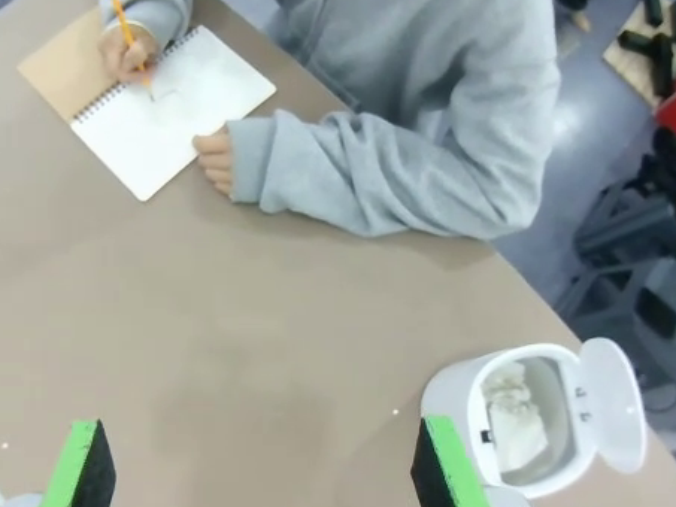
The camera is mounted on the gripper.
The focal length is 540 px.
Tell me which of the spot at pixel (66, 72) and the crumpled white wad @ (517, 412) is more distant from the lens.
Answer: the spot at pixel (66, 72)
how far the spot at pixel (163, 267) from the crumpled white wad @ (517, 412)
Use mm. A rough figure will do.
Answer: 384 millimeters
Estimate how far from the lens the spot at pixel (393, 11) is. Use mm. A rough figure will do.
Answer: 550 millimeters
